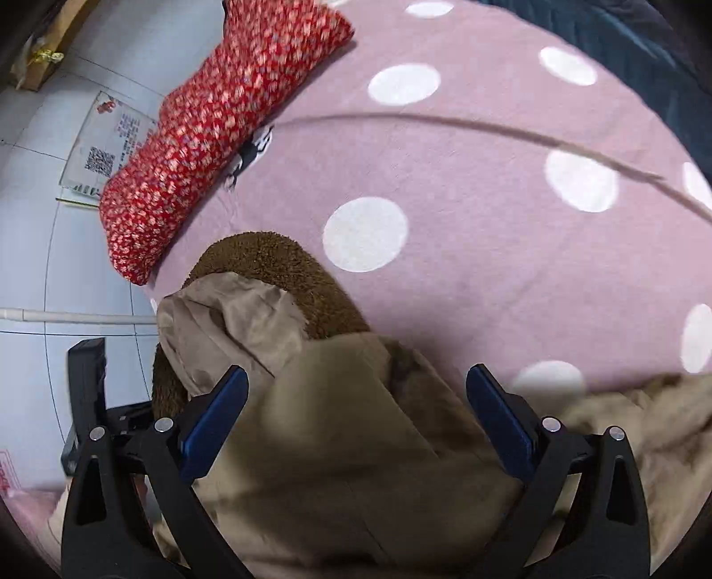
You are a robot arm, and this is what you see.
### What's the straight distance from the spot at pixel x=457, y=101 over to the spot at pixel x=506, y=285?
(1) 9.2 inches (2) 13.1 inches (3) 6.5 inches
(3)

### Camera-to-spot at pixel x=527, y=303 range?
(1) 6.4 inches (2) 10.9 inches
(1)

### Distance of the spot at pixel x=427, y=183 relative to the spot at pixel x=192, y=463?
(1) 24.5 inches (2) 8.7 inches (3) 14.6 inches
(2)

### Estimate the distance from the camera to the spot at pixel x=506, y=285.
(1) 14.0 inches (2) 6.7 inches (3) 1.5 inches (4) 3.2 inches
(2)

